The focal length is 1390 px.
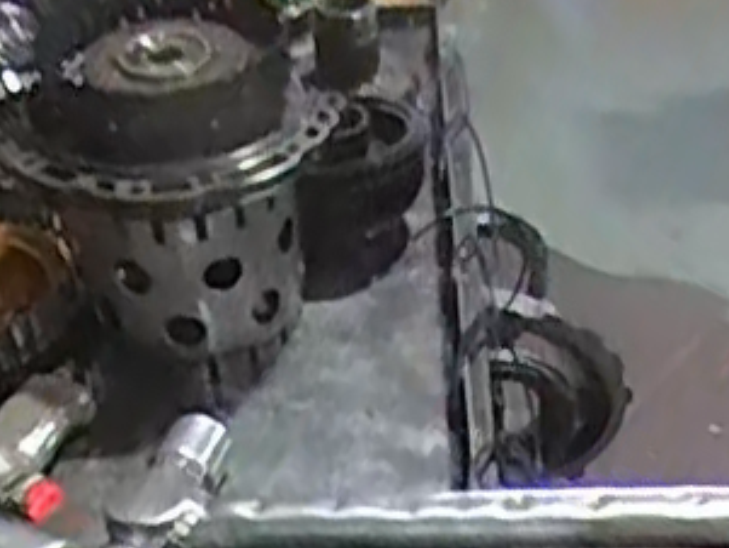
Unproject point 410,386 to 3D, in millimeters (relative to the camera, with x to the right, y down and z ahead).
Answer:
(30, 73, 896)

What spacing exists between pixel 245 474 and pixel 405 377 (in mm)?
126

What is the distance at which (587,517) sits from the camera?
72.1cm

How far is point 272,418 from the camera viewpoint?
89.4 cm

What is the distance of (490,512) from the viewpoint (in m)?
0.73

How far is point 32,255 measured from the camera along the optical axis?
980mm

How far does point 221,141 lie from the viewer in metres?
0.84

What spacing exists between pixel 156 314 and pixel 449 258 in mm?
229

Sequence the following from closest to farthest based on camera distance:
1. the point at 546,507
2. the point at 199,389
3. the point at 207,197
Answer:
the point at 546,507, the point at 207,197, the point at 199,389

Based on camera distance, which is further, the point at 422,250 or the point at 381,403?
the point at 422,250

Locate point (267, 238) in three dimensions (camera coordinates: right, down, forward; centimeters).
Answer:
(-6.2, -2.2, 89.6)

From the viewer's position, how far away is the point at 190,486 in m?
0.78

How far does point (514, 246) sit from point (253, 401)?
405 mm

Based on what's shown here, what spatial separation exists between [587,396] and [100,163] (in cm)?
48.2

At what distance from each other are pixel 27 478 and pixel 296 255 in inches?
9.58

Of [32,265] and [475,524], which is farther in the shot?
[32,265]

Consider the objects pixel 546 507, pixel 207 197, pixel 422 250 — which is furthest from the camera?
pixel 422 250

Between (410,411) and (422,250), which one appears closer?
(410,411)

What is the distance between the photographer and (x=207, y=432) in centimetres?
81.4

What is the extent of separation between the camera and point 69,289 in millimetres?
965

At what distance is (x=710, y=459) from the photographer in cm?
211.3

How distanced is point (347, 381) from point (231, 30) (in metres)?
0.24

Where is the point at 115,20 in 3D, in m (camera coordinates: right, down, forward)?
(-0.168, -0.170, 0.952)
